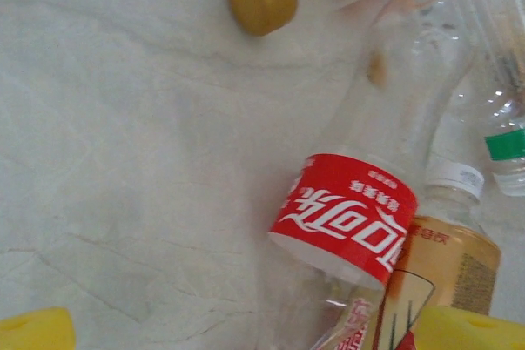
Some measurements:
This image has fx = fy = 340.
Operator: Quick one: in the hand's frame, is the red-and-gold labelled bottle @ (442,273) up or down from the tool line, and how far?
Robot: down: 3.4 cm
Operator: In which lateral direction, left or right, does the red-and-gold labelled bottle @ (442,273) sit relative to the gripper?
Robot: right
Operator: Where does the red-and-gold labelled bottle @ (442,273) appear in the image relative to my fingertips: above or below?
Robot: above
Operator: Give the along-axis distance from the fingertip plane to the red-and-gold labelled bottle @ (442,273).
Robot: 6.4 cm
